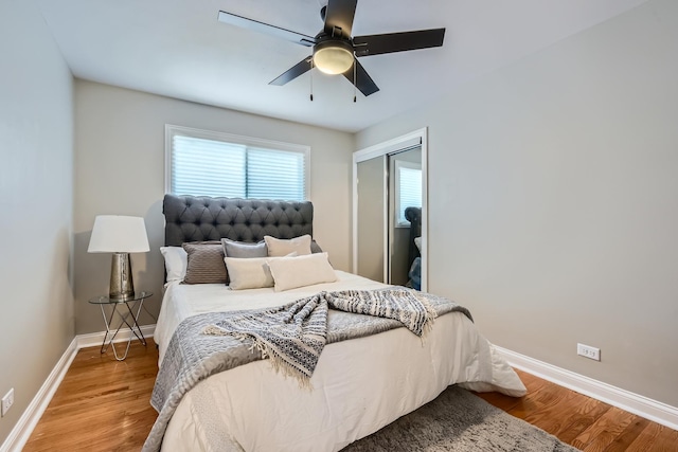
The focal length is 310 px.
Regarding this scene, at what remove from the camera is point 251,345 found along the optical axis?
50.8 inches

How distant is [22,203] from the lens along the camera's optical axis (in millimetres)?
1736

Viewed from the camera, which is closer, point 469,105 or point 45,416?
point 45,416

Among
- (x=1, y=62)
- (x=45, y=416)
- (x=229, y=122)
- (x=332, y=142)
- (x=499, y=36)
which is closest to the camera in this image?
(x=1, y=62)

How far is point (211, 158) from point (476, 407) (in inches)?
135

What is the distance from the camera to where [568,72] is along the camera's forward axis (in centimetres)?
228

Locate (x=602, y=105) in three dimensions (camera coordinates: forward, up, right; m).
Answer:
(2.12, 0.82, 1.79)

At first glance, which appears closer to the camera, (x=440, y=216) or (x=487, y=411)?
(x=487, y=411)

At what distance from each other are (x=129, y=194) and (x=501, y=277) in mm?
3648

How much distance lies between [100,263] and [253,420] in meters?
2.75

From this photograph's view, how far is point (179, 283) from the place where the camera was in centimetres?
264

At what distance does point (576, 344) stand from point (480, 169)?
157 centimetres

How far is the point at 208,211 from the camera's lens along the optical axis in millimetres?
3232

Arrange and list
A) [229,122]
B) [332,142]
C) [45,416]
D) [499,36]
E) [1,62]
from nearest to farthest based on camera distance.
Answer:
[1,62] → [45,416] → [499,36] → [229,122] → [332,142]

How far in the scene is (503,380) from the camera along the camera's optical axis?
203 centimetres

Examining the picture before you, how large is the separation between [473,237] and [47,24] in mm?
3671

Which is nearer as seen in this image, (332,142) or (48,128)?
(48,128)

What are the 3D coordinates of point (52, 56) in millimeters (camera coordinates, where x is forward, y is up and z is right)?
(2246, 1227, -2074)

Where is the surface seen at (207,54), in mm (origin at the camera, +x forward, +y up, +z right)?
(2482, 1373, -1055)

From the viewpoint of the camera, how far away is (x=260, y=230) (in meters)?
3.50

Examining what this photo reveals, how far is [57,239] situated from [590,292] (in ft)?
12.9

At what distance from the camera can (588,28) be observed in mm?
2168

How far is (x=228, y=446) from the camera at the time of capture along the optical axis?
1.09m
